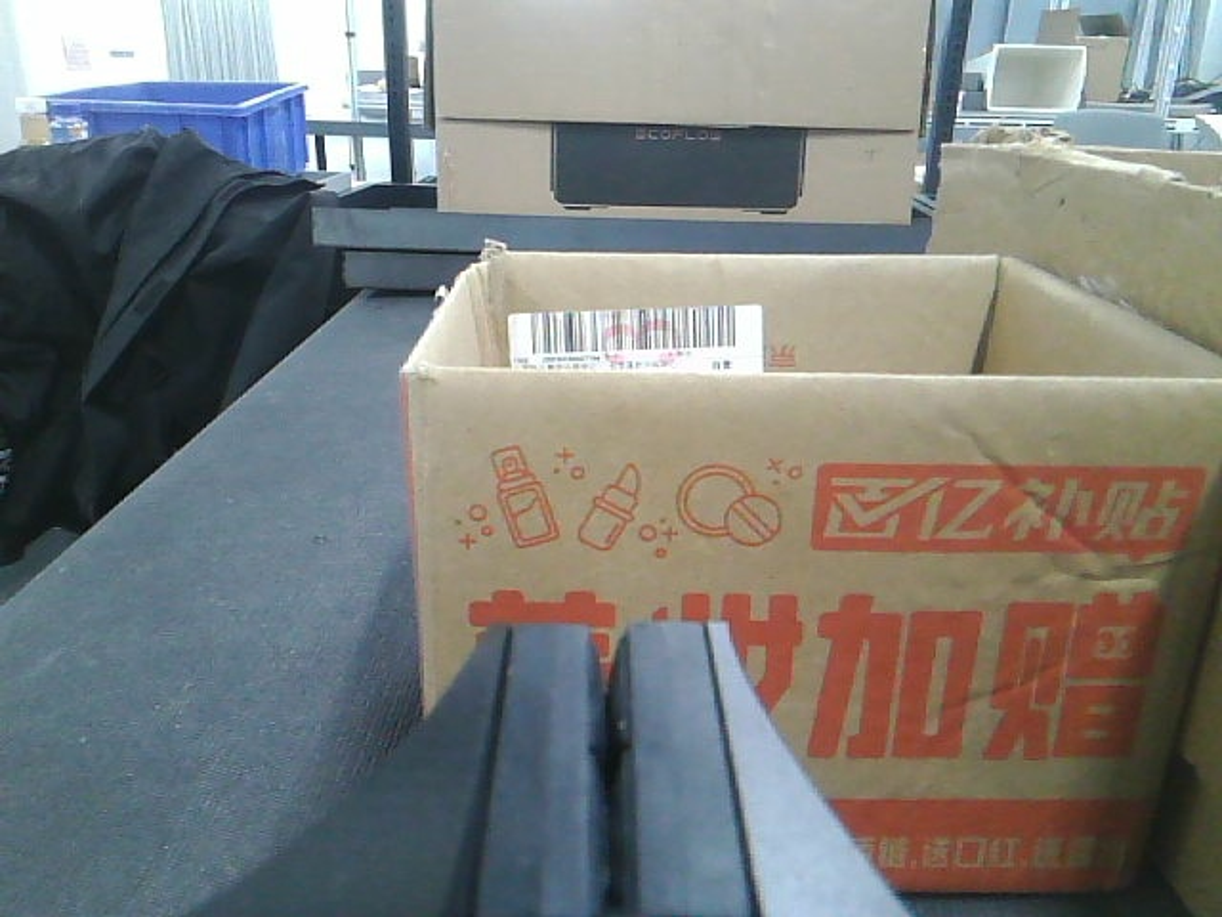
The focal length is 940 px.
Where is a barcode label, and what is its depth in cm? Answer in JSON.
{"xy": [694, 339], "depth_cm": 36.7}
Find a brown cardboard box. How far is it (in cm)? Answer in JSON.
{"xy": [1131, 230], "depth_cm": 30.0}
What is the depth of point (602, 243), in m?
0.93
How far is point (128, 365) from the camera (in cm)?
109.2
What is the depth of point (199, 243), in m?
1.07
